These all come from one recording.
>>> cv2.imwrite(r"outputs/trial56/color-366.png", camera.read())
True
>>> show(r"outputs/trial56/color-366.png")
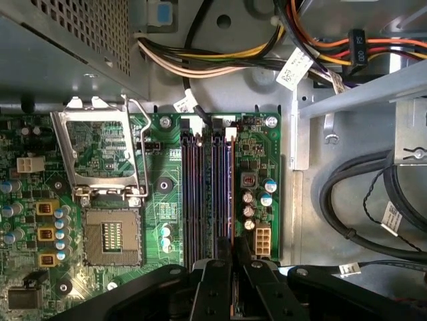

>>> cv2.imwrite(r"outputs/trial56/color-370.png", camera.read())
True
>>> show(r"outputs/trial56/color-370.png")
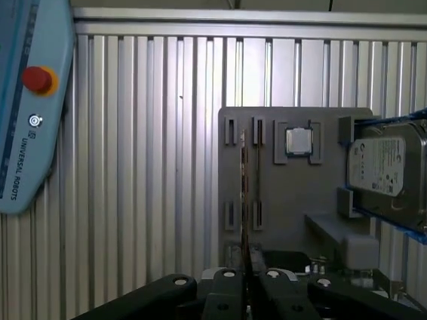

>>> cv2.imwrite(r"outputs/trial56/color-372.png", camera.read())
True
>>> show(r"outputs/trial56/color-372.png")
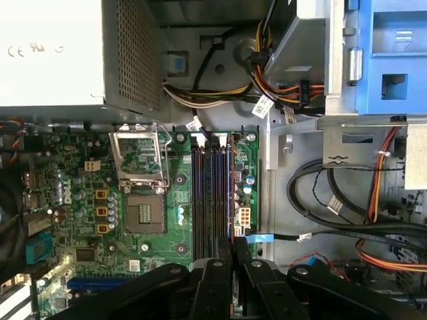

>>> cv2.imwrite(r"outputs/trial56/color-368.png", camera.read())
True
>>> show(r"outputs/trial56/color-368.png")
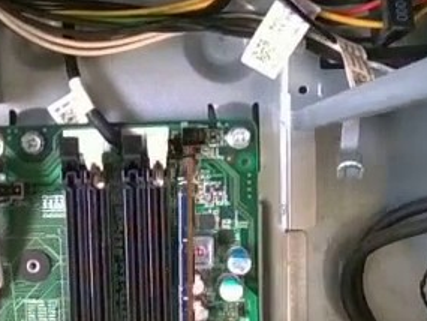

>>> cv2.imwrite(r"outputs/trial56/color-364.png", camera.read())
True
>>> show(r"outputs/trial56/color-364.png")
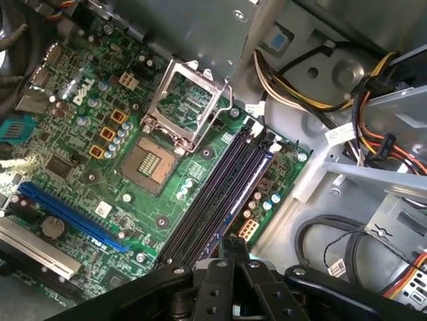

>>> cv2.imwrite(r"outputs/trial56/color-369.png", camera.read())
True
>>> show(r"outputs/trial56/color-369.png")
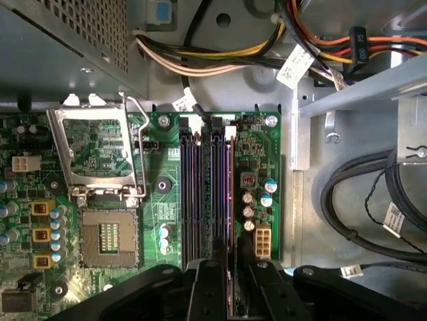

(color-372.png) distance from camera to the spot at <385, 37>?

The spot at <385, 37> sits about 11.5 centimeters away.

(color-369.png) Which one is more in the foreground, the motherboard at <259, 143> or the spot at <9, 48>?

The spot at <9, 48> sits closer.

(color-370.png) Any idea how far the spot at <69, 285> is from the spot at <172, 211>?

Roughly 17.6 centimeters in a straight line.

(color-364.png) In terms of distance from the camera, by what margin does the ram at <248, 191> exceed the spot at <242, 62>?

The ram at <248, 191> is 3.3 centimeters farther back.

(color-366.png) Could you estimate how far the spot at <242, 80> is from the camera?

Approximately 18.9 centimeters.

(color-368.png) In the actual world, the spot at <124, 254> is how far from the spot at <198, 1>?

Roughly 9.1 centimeters.

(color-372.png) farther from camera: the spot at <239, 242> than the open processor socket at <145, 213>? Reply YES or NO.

NO.

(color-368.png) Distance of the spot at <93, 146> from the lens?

About 19.1 centimeters.

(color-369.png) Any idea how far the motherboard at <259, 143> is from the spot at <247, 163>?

It's about 1.7 centimeters.

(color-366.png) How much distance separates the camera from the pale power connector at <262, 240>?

It's 17.6 centimeters away.

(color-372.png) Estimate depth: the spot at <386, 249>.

It's about 28.8 centimeters away.

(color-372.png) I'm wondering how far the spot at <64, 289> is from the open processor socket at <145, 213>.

Straight line: 12.9 centimeters.

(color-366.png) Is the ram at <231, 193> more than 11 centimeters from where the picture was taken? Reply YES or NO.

YES.

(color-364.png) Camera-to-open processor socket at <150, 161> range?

Estimated at 23.7 centimeters.

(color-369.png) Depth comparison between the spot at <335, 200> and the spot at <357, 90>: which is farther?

The more distant is the spot at <335, 200>.

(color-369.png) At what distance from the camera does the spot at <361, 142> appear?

19.1 centimeters, roughly.

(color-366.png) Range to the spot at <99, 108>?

Around 15.4 centimeters.

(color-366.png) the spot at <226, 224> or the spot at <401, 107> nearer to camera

The spot at <401, 107> is nearer the lens.

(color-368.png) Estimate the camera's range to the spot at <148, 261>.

Close to 20.3 centimeters.

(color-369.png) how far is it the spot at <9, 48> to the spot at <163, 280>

About 9.4 centimeters, straight-line.

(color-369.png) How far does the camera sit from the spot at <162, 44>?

Estimated at 16.3 centimeters.

